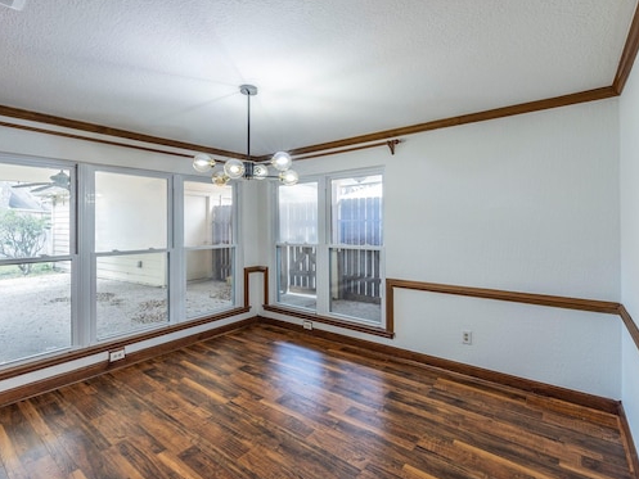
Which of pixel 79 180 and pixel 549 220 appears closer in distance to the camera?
pixel 549 220

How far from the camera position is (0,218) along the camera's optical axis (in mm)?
2956

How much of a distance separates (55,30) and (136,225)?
247 cm

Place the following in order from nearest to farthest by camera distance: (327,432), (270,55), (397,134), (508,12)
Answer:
(508,12)
(270,55)
(327,432)
(397,134)

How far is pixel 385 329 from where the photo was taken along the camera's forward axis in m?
3.82

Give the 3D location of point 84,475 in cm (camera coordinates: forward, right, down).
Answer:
(207, -139, 140)

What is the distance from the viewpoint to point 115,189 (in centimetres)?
368

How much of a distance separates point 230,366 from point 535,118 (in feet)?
12.2

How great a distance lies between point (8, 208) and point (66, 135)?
82 centimetres

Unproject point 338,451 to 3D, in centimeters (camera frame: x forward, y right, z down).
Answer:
(223, 13, 137)

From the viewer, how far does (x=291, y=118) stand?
3.26 meters

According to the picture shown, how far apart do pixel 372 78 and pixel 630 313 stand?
2359mm

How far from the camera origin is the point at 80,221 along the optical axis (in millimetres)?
3382

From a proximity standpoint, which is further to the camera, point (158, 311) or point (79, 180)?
point (158, 311)

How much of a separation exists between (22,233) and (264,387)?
2.61 m

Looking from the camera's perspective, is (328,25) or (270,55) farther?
(270,55)

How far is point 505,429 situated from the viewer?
242cm

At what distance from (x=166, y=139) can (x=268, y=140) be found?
1.19 meters

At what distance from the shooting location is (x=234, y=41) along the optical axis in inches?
72.7

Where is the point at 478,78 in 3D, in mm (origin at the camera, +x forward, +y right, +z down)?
(2341, 1148, -1158)

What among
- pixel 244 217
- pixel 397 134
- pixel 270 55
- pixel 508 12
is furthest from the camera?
pixel 244 217

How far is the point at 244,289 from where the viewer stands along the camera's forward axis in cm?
501

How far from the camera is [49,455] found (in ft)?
7.40
